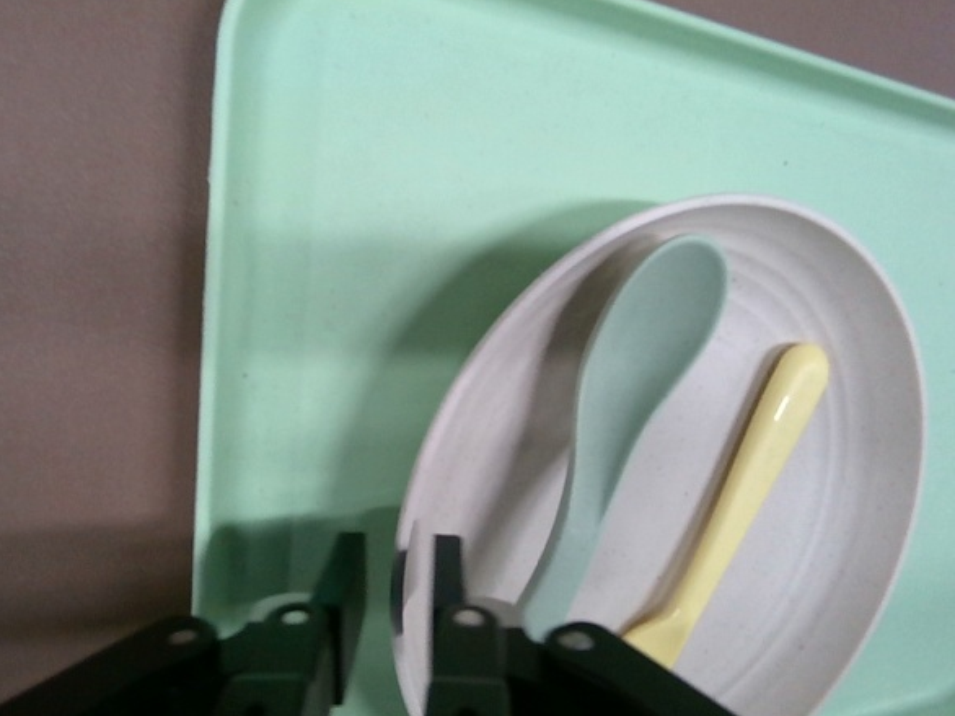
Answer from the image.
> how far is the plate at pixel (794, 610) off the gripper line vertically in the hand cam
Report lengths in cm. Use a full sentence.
The up/down offset of the plate at pixel (794, 610) from the tool axis, in the tool frame, is 3.7 centimeters down.
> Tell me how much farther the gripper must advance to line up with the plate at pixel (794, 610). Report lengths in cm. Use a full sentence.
Moving straight along its axis, the tool tip reaches the level of the plate at pixel (794, 610) after 6.5 centimeters.
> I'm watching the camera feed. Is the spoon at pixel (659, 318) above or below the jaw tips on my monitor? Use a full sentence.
The spoon at pixel (659, 318) appears above the jaw tips in the image.
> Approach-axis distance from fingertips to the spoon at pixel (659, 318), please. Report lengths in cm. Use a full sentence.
Looking down the gripper's axis, the fingertips are behind the spoon at pixel (659, 318) by 1.9 centimeters.
